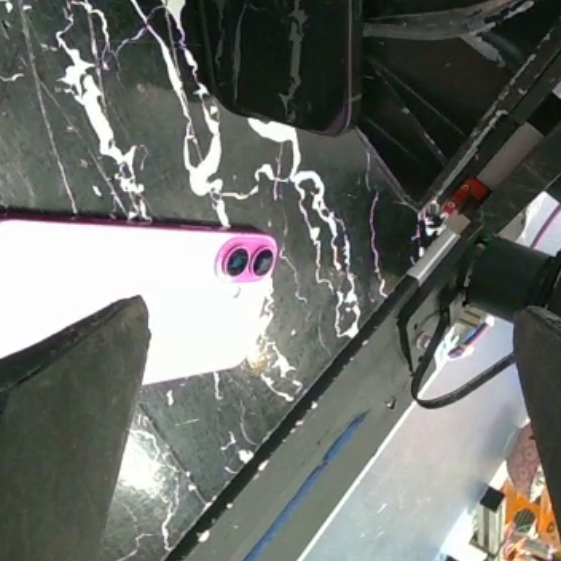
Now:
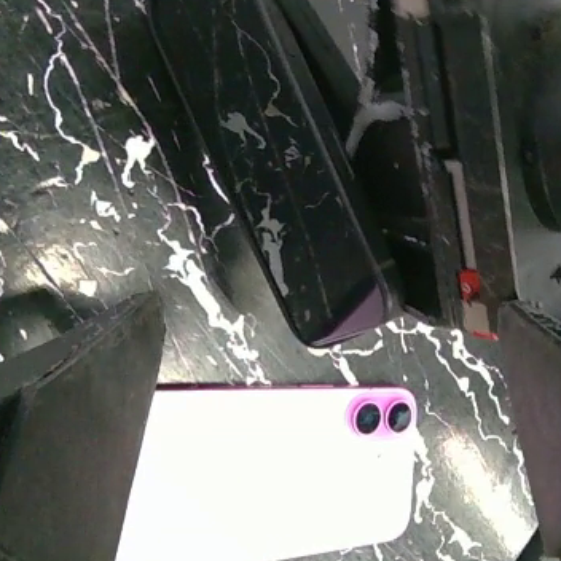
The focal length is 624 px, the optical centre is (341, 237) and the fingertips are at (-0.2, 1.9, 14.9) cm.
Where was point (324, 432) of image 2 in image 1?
[194, 272]
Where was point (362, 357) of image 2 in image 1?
[238, 201]
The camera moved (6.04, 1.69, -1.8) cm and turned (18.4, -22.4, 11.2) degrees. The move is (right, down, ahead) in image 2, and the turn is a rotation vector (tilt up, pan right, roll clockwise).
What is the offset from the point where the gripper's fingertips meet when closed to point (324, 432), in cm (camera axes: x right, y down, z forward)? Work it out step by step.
Match in image 1: (194, 272)
Lens distortion: small
Without the rotation = (194, 272) rotated by (-18.4, 22.4, -11.2) degrees = (472, 489)
Shift in x = 472 - 324 = 148 px
Pixels from centre = 472 - 341 = 131 px
Depth = (focal length * move right - pixels from centre * move ahead) / shift = (624 * 6.04 - 131 * (-1.8)) / 148 = (3768.96 - (-235.8)) / 148 = 4004.76 / 148 = 27.1 cm
Right of the camera = (x - centre x) * depth / focal length = (324 - 341) * 27.1 / 624 = -0.7 cm
Down from the camera = (y - centre y) * depth / focal length = (432 - 237) * 27.1 / 624 = 8.5 cm
From the fingertips = (right, down, depth) - fingertips = (-0.7, 8.5, 27.1) - (-0.2, 1.9, 14.9) = (-0.5, 6.6, 12.2) cm
Between the fingers? no
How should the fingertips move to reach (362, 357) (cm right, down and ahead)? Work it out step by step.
Match in image 1: (238, 201)
Lens distortion: small
Without the rotation = (238, 201) rotated by (-18.4, 22.4, -11.2) degrees = (502, 405)
Shift in x = 502 - 362 = 140 px
Pixels from centre = 502 - 341 = 161 px
Depth = (focal length * move right - pixels from centre * move ahead) / shift = (624 * 6.04 - 161 * (-1.8)) / 140 = (3768.96 - (-289.8)) / 140 = 4058.76 / 140 = 29.0 cm
Right of the camera = (x - centre x) * depth / focal length = (362 - 341) * 29.0 / 624 = 1.0 cm
Down from the camera = (y - centre y) * depth / focal length = (357 - 237) * 29.0 / 624 = 5.6 cm
From the fingertips = (right, down, depth) - fingertips = (1.0, 5.6, 29.0) - (-0.2, 1.9, 14.9) = (1.2, 3.7, 14.1) cm
Between the fingers? no
